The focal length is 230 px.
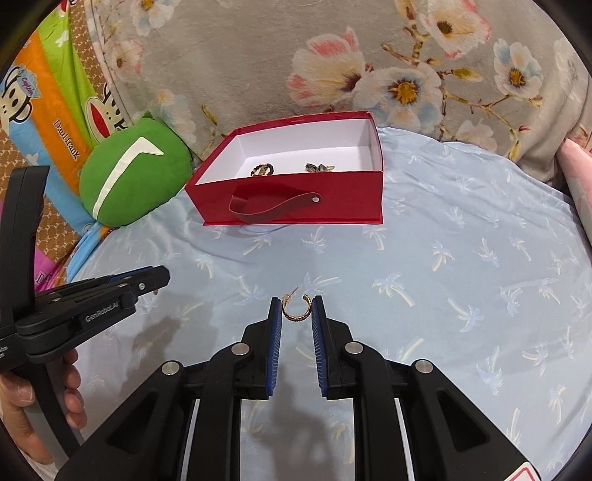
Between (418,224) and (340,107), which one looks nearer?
(418,224)

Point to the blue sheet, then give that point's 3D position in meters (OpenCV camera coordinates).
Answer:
(463,278), at (0.212, 0.038, 0.237)

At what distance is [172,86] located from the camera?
41.2 cm

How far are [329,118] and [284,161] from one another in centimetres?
14.4

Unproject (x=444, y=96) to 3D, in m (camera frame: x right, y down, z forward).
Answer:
(0.331, -0.341, 0.350)

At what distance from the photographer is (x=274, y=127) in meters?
0.484

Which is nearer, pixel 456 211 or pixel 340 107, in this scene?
pixel 456 211

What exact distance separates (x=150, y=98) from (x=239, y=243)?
536mm

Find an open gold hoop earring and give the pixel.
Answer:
(295, 309)

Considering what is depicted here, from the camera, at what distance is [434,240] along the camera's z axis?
0.953 feet

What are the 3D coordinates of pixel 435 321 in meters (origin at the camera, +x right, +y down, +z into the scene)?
(0.150, 0.079, 0.207)

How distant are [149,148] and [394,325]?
2.215 feet

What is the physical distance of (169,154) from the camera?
1.722 feet

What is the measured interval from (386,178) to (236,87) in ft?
1.316

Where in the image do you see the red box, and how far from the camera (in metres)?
[289,198], 0.335 metres

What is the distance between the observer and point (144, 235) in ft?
1.441

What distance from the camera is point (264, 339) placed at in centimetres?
8.3

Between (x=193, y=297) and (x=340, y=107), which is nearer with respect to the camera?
(x=193, y=297)

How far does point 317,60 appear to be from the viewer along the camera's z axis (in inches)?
14.04

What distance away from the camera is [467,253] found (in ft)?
0.860
